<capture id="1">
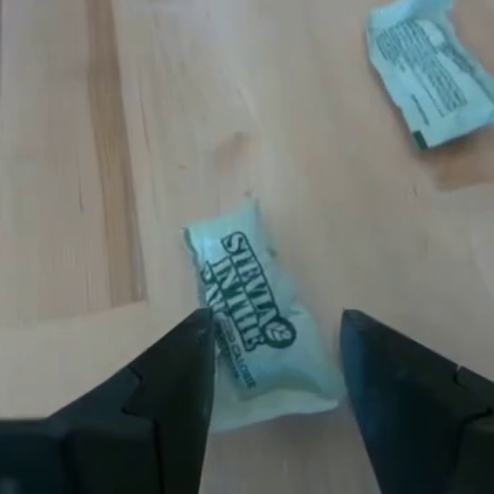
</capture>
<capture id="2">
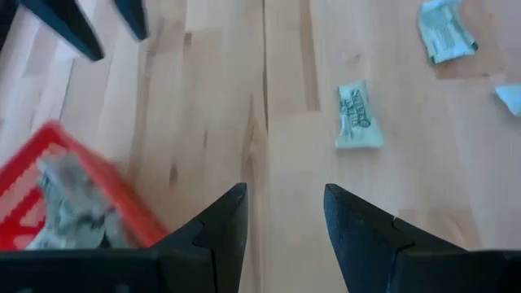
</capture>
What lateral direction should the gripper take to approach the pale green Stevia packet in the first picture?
right
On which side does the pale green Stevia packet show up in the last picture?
right
